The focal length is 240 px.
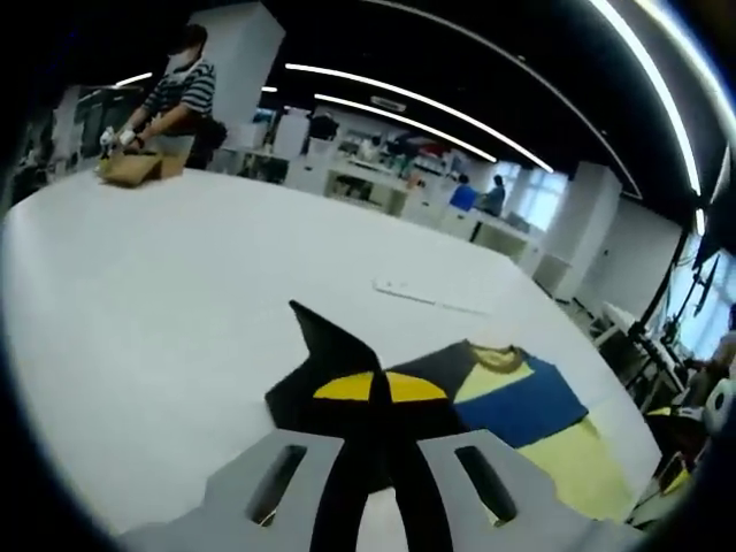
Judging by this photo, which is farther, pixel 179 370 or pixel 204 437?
pixel 179 370

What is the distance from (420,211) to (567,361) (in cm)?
207.6

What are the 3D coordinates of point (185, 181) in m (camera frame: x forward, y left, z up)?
(0.727, 0.797, 0.374)

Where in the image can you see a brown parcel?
[128,169]

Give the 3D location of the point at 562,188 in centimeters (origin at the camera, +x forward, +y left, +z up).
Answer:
(341.0, -348.2, 156.3)

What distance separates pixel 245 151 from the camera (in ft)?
6.57

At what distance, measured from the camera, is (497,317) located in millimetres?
510

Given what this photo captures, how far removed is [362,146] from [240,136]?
343.4 cm

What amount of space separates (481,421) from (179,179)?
4.016ft

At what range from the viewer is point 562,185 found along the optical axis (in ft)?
11.19

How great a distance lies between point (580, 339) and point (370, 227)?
2.626 ft

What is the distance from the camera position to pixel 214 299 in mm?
304

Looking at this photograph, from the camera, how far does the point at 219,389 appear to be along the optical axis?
191 mm

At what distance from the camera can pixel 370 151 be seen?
4901 millimetres

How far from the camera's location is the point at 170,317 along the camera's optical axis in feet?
0.77

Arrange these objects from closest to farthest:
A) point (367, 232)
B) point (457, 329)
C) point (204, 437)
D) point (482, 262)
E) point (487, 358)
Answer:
point (204, 437) → point (487, 358) → point (457, 329) → point (367, 232) → point (482, 262)

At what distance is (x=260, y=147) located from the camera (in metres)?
2.13

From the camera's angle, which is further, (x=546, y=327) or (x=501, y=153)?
(x=501, y=153)
